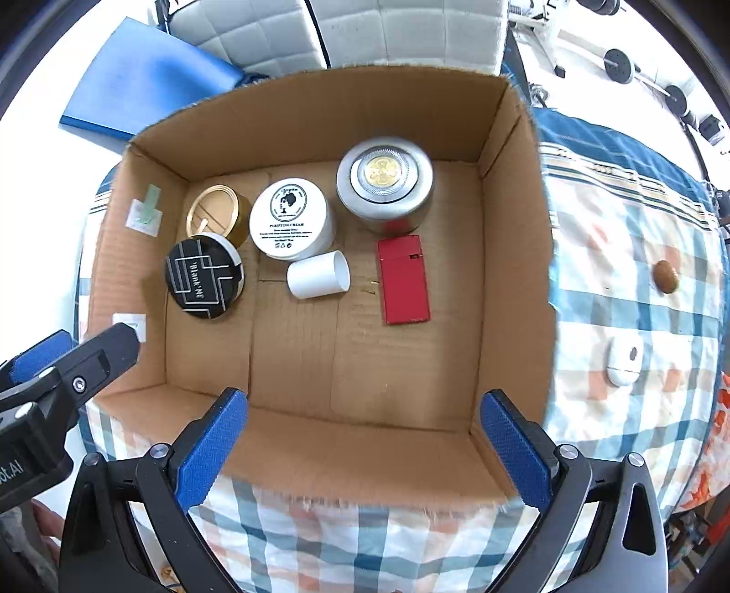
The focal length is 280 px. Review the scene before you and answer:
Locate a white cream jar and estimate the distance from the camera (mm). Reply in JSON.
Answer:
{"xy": [290, 224], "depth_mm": 203}

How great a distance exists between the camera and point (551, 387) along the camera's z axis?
0.343ft

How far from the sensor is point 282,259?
0.207m

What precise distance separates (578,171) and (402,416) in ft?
0.957

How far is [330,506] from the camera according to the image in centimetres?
11.5

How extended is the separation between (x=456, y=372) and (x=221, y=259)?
0.207 m

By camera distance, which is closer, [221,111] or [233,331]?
[221,111]

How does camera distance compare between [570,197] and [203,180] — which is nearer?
[570,197]

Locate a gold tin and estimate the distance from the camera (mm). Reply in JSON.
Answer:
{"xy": [215, 219], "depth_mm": 219}

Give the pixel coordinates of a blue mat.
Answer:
(137, 78)

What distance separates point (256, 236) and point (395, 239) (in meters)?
0.110

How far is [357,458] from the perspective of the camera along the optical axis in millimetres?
165

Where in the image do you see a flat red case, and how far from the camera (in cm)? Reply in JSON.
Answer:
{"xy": [404, 281], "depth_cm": 21.3}

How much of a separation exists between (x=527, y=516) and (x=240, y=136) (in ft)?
1.495

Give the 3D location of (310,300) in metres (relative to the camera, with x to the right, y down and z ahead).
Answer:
(-0.043, -0.007, 0.233)

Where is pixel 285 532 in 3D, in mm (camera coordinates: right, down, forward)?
(-85, 248, 232)

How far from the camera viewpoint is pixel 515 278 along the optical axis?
0.151m

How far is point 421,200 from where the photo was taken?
0.172 metres

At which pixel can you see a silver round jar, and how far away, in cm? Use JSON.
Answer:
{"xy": [386, 183], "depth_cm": 17.2}

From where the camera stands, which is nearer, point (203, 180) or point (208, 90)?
point (203, 180)

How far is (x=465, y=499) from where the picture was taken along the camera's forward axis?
114 millimetres

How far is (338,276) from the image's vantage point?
0.710 feet

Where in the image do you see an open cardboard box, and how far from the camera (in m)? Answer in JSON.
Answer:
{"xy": [356, 447], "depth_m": 0.181}
